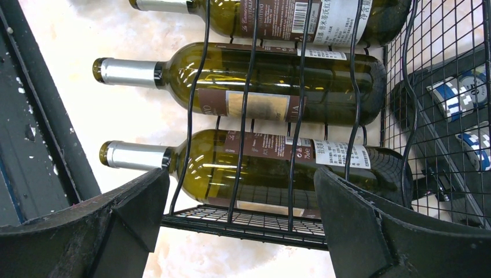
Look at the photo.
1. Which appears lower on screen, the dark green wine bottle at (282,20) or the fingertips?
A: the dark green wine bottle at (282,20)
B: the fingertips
B
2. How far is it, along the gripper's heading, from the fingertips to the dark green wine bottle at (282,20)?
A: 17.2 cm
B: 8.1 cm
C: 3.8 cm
A
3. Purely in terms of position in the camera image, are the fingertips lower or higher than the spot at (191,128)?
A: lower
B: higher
A
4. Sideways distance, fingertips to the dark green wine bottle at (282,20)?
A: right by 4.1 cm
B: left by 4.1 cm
A
